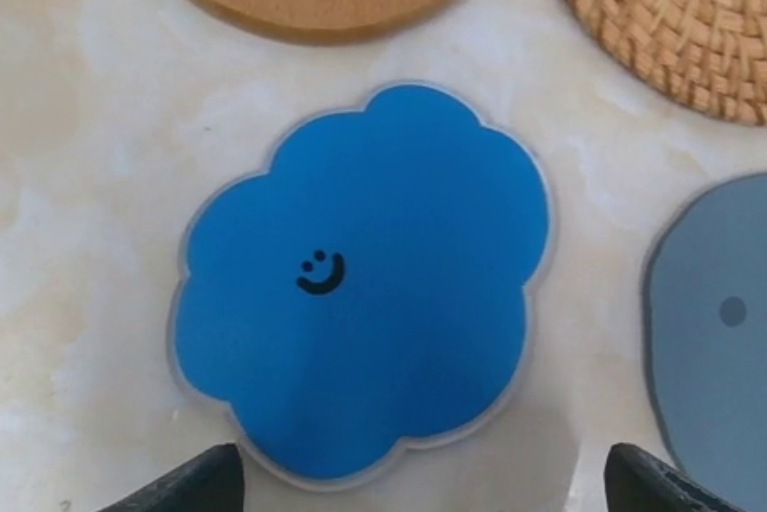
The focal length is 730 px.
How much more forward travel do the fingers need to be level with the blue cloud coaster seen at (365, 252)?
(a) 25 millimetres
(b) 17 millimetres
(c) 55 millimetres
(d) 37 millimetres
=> d
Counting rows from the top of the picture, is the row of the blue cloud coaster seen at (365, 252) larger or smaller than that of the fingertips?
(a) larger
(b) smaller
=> b
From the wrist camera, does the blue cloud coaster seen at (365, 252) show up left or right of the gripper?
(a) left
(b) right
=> a
